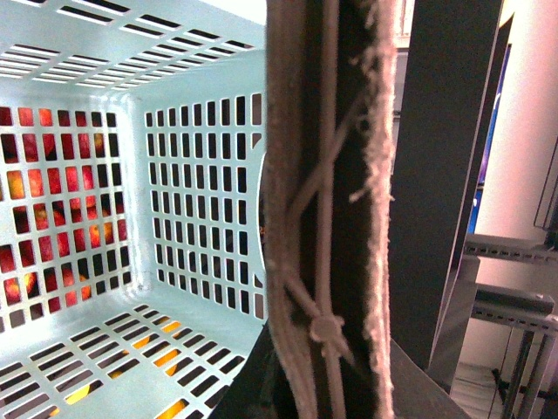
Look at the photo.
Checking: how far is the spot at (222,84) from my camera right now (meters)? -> ~0.276 m
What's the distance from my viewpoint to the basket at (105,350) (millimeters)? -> ~293 mm
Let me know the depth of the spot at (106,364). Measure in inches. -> ~11.1 in
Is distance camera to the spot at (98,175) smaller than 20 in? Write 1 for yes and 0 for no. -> 1
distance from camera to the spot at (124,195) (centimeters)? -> ~34.7 cm
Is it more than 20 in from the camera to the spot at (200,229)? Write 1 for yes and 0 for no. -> 0
